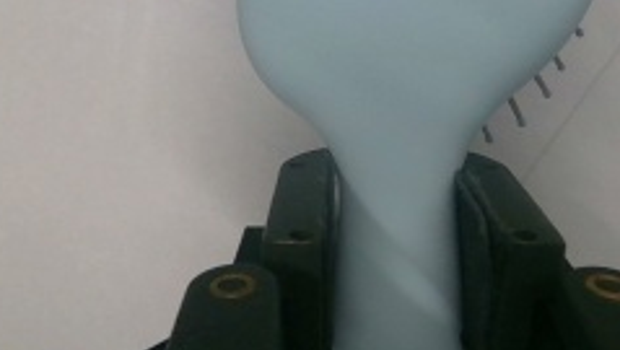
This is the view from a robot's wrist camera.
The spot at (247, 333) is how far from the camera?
Around 2.5 inches.

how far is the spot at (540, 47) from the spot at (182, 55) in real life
roughly 4.7 inches

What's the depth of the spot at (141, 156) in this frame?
About 6.9 inches.

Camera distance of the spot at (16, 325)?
Maybe 6.7 inches.

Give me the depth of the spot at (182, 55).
Roughly 7.1 inches from the viewpoint.

